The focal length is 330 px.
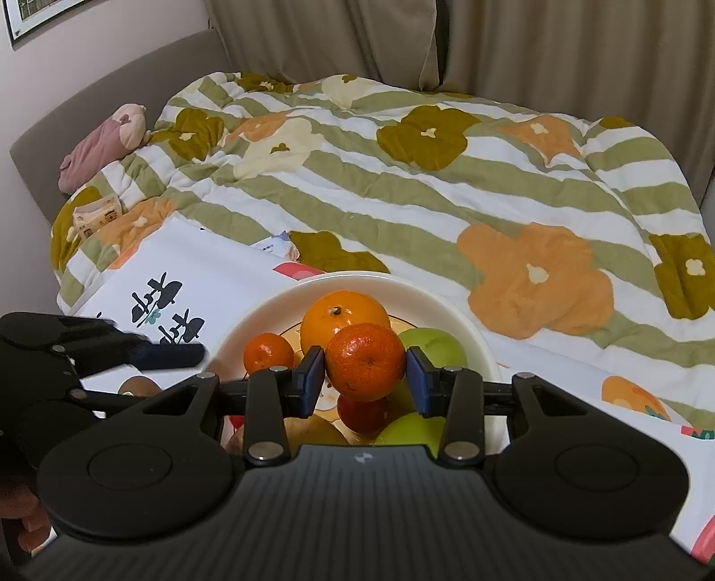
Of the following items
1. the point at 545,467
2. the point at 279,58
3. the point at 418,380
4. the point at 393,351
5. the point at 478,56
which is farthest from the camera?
the point at 279,58

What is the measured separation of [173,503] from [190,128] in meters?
1.240

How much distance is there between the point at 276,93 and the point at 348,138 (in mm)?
628

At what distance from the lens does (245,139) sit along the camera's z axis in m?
0.928

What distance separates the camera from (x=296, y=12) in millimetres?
1034

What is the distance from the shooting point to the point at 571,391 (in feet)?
0.675

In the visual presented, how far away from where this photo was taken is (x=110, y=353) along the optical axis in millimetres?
140

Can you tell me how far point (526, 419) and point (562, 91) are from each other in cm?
118.7

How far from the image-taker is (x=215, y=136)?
0.979m

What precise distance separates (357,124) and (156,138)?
0.715 m

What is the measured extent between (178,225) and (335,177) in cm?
40.7

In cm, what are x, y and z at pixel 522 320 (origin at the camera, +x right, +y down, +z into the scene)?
(23.5, 6.5, 44.4)

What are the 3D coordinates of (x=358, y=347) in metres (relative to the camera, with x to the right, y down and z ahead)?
(-0.001, 0.029, 0.134)

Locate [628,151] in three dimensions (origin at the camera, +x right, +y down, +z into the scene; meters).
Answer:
(0.679, -0.317, 0.598)

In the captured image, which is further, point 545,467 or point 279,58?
point 279,58

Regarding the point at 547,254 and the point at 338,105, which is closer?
the point at 547,254

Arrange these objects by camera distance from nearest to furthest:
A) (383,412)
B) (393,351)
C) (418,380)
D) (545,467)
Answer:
1. (545,467)
2. (418,380)
3. (393,351)
4. (383,412)

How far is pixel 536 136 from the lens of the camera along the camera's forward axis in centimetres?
74.0

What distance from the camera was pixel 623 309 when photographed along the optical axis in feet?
1.333

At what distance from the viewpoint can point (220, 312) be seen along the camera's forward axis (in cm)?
29.4

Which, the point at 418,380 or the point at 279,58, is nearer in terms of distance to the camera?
the point at 418,380

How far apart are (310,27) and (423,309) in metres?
1.350

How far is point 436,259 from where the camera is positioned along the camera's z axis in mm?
531
